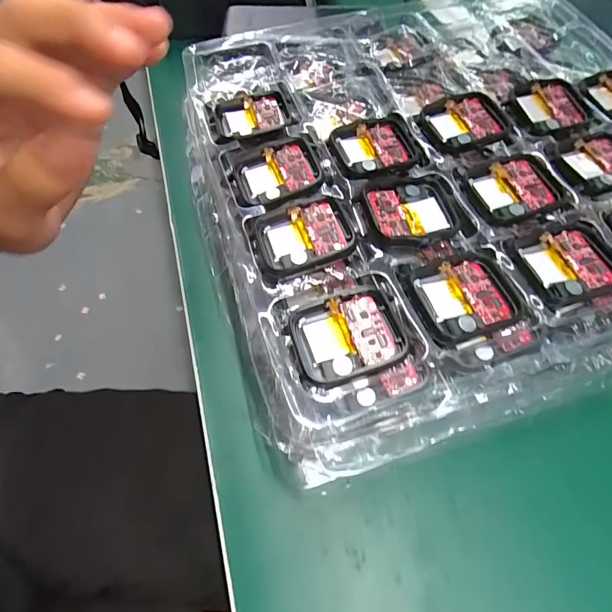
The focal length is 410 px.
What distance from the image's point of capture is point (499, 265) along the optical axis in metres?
0.188

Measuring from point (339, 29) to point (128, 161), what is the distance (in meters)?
1.153

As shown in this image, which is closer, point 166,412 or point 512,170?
point 512,170

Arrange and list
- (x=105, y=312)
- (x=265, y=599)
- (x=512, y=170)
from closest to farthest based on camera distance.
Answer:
1. (x=265, y=599)
2. (x=512, y=170)
3. (x=105, y=312)

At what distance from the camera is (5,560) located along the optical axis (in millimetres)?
300

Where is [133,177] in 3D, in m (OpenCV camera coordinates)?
(-0.514, -0.385, 1.214)

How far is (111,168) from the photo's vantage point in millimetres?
1246

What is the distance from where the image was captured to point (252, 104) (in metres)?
0.243

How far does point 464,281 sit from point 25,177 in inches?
7.39

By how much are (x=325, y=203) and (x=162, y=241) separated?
1034 mm

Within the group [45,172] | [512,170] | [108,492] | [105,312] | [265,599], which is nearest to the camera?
[45,172]

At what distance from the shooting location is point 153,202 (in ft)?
3.803

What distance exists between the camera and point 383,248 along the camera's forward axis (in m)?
0.192

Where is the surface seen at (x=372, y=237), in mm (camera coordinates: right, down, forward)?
(31, -32, 190)

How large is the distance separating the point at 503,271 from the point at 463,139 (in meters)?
0.086

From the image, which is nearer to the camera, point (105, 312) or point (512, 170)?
point (512, 170)

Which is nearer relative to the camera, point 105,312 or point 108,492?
point 108,492

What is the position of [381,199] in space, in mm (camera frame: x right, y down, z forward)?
(38, -53, 202)

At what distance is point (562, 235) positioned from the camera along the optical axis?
197mm

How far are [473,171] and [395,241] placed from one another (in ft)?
0.231

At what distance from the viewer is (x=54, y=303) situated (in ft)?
3.614

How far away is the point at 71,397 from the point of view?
35.9cm

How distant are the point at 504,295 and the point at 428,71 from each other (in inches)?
6.84
